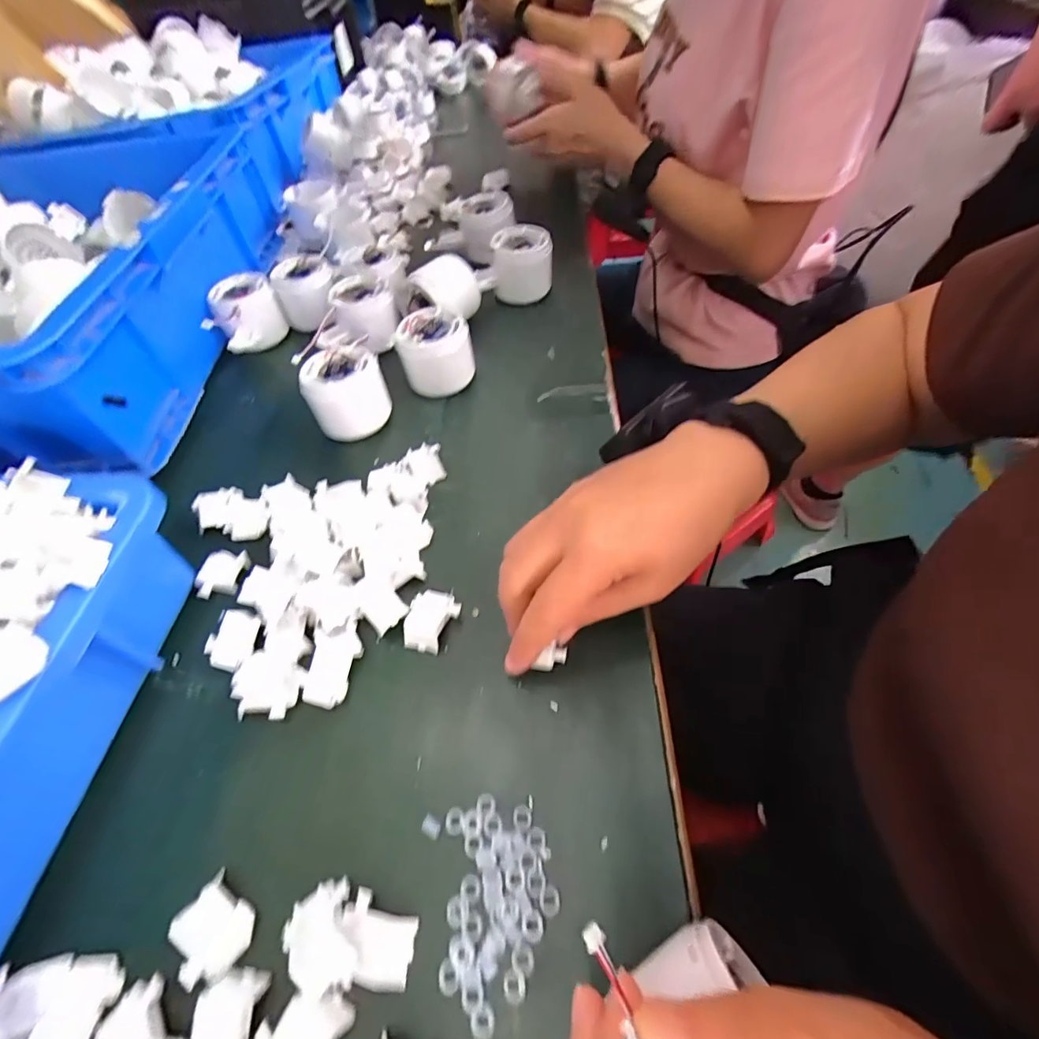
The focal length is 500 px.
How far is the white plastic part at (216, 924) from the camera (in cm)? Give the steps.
Edge pixels: (253, 907), (180, 984)
Actual size ≈ 4.6 cm
Size in pixels = √((253 - 180)² + (984 - 907)²) = 106 px
Depth = focal length · actual size / size in pixels = 500 · 4.6 / 106 = 21.7 cm
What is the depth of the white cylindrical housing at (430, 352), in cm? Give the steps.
Edge pixels: (433, 305), (433, 399)
Actual size ≈ 7.9 cm
Size in pixels = 399 - 305 = 94 px
Depth = focal length · actual size / size in pixels = 500 · 7.9 / 94 = 42.0 cm
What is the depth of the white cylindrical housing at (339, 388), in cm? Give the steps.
Edge pixels: (345, 345), (345, 442)
Actual size ≈ 7.8 cm
Size in pixels = 442 - 345 = 97 px
Depth = focal length · actual size / size in pixels = 500 · 7.8 / 97 = 40.2 cm
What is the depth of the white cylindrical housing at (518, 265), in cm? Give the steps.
Edge pixels: (521, 223), (521, 306)
Actual size ≈ 8.2 cm
Size in pixels = 306 - 223 = 83 px
Depth = focal length · actual size / size in pixels = 500 · 8.2 / 83 = 49.4 cm
